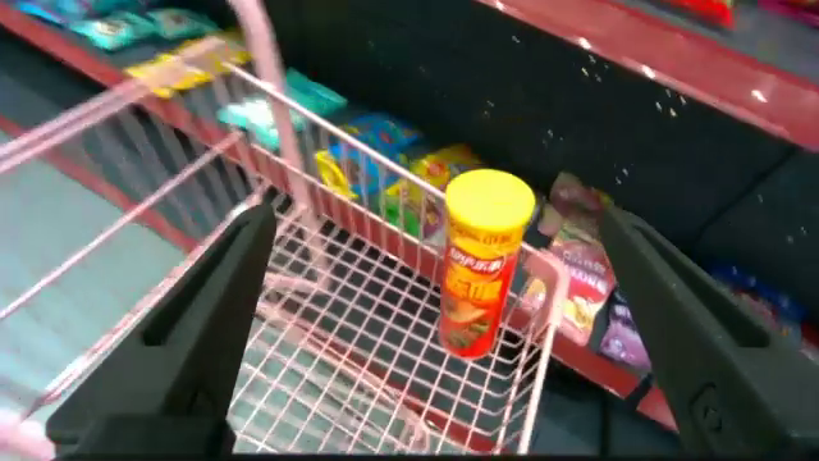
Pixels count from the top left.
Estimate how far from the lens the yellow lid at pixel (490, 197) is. ~13.0 in.
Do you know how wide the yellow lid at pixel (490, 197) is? ~2.7 in.
